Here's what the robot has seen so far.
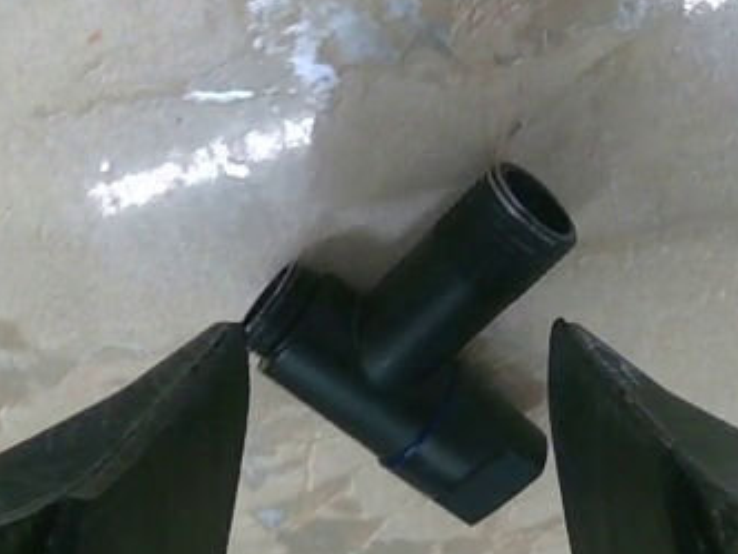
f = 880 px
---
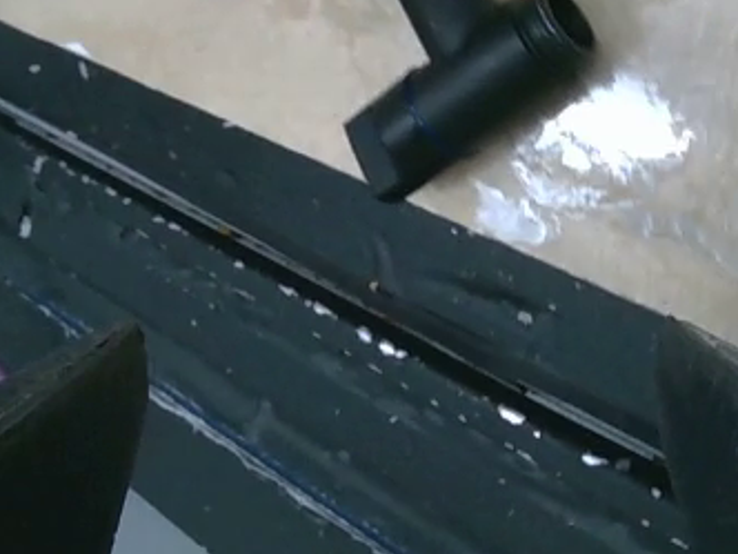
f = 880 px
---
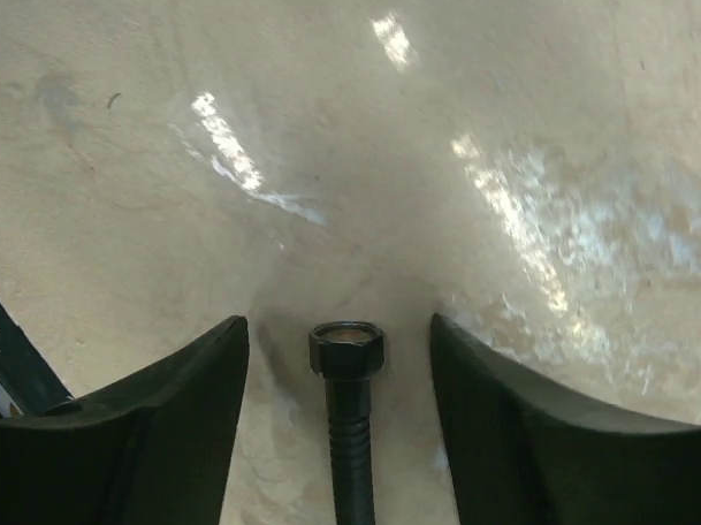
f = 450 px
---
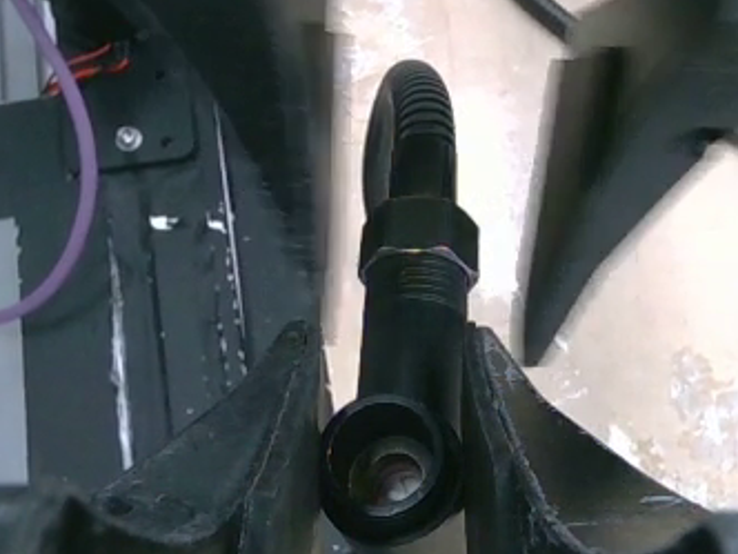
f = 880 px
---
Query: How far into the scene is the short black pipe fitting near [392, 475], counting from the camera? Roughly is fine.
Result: Its depth is about 14 centimetres.
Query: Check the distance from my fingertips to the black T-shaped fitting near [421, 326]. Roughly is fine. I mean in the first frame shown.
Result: 1 centimetre away.
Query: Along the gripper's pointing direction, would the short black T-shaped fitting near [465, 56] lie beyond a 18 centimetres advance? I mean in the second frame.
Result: no
